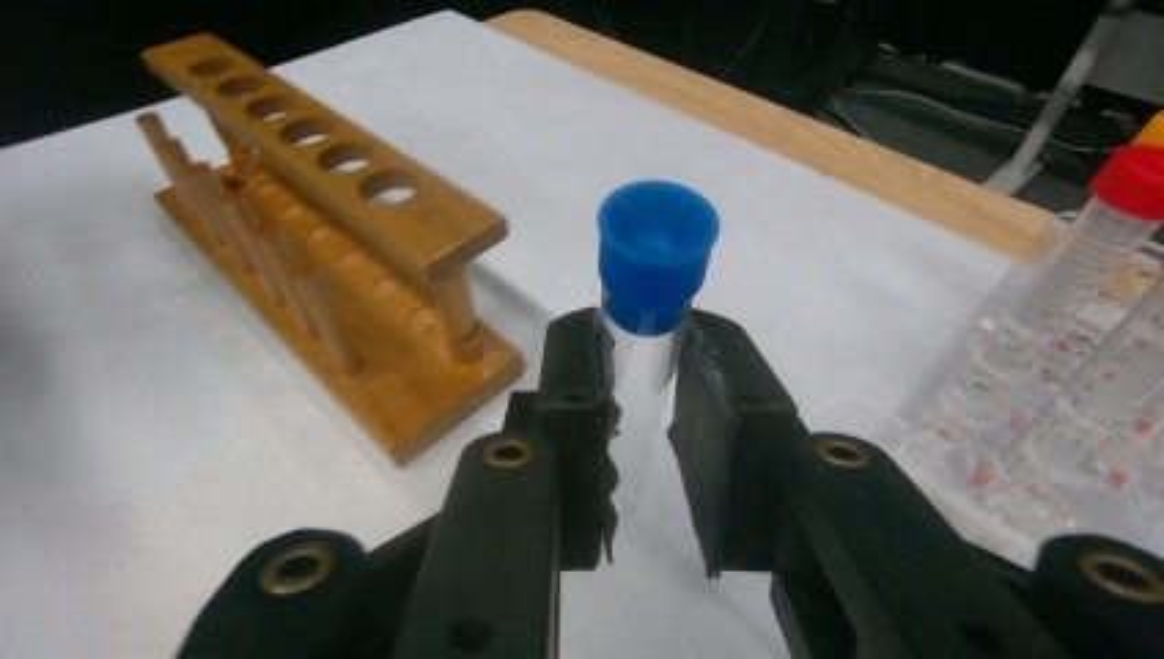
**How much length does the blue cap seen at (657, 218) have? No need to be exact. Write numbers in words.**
two centimetres

